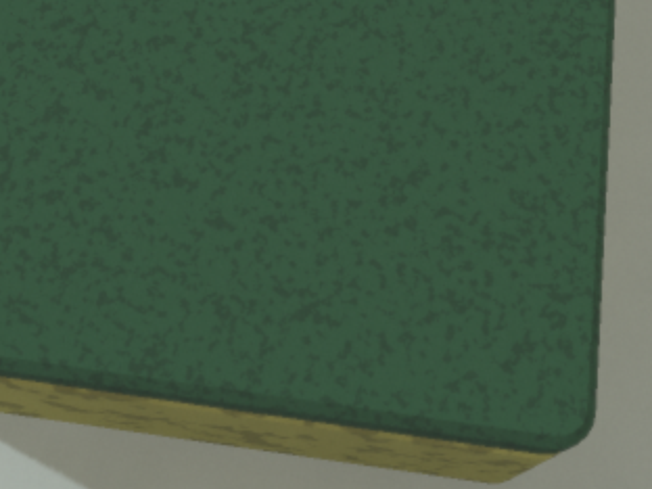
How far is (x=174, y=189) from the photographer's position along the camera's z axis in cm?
9.7

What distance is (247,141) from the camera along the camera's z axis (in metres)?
0.099

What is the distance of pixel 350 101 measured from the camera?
0.100 meters

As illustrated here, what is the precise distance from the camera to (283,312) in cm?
9.4

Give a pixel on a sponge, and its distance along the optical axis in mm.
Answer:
[251, 84], 100 mm

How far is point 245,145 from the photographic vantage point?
9.8 centimetres

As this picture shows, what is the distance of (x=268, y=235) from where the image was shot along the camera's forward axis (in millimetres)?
96
